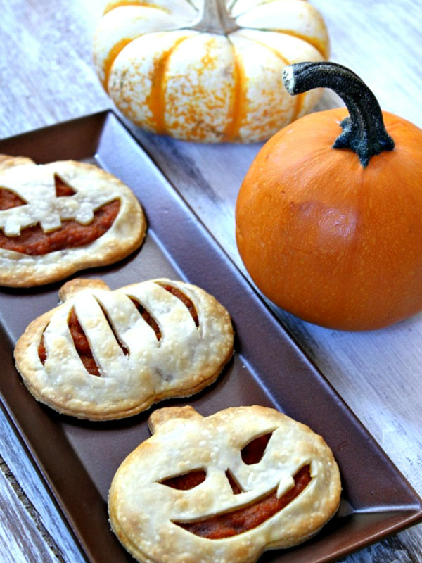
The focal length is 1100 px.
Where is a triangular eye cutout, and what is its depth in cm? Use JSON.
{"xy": [186, 480], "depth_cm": 46.0}
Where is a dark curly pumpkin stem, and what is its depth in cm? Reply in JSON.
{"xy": [356, 101], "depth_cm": 47.6}
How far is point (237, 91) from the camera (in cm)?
60.2
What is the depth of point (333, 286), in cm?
50.0
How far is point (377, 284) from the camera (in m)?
0.49
